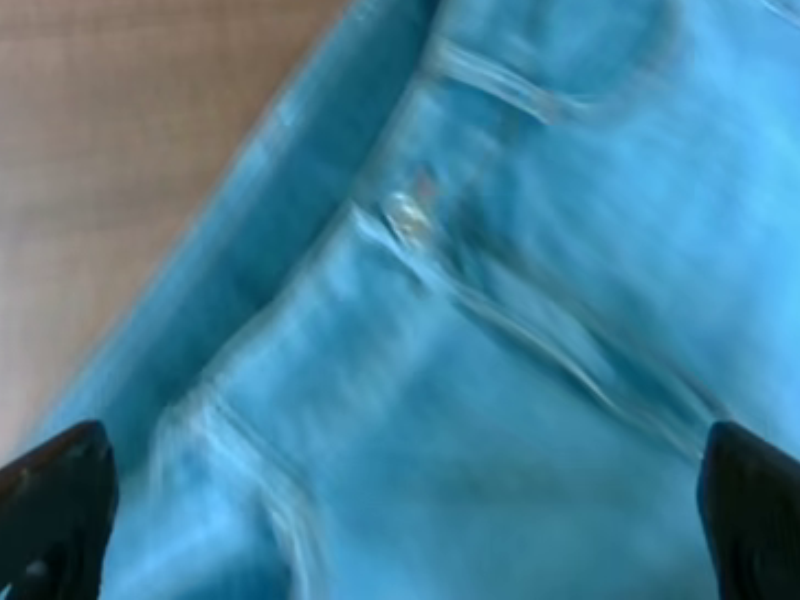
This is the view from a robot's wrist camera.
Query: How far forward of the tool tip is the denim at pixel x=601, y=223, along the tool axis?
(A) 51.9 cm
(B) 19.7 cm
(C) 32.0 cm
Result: B
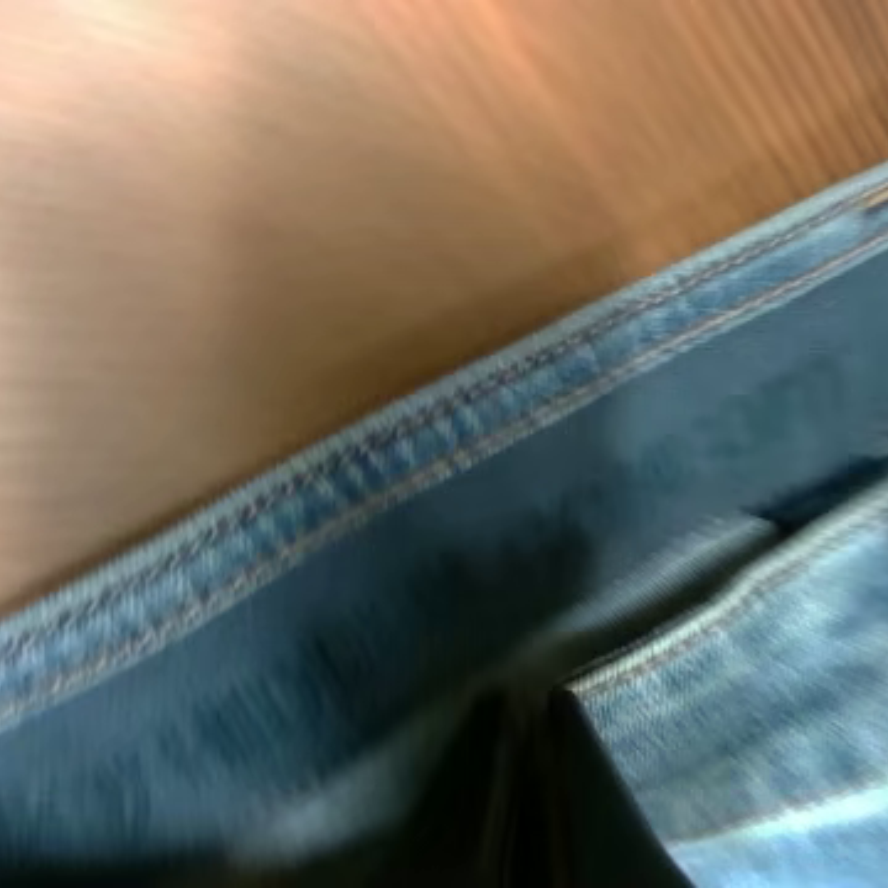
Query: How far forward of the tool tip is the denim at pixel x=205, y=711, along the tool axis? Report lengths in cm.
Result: 0.6 cm
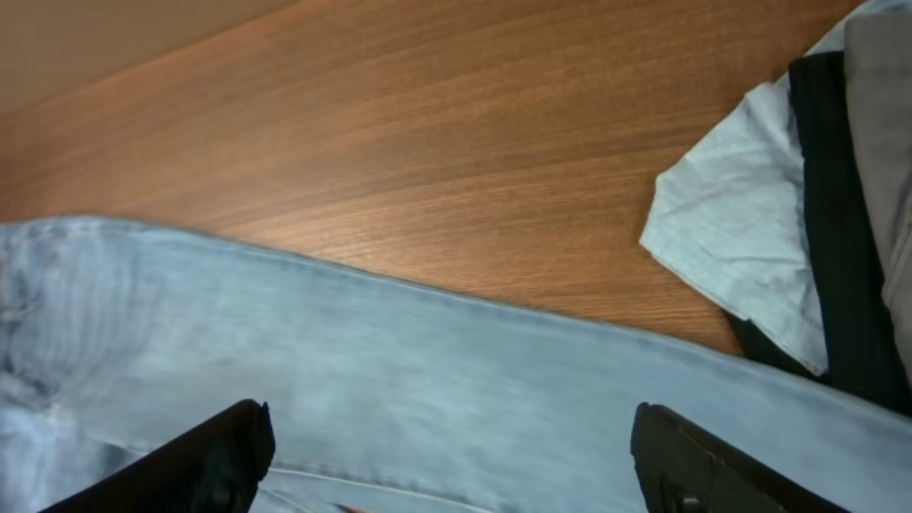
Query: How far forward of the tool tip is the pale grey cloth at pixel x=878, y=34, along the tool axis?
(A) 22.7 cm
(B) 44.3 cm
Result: A
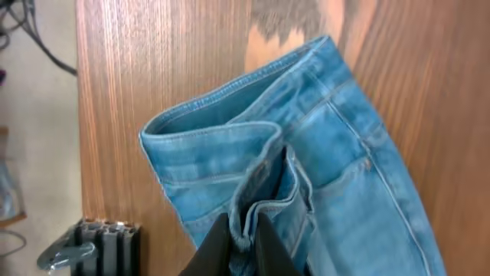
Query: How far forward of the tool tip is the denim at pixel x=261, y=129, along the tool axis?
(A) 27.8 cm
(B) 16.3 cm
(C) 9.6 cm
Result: C
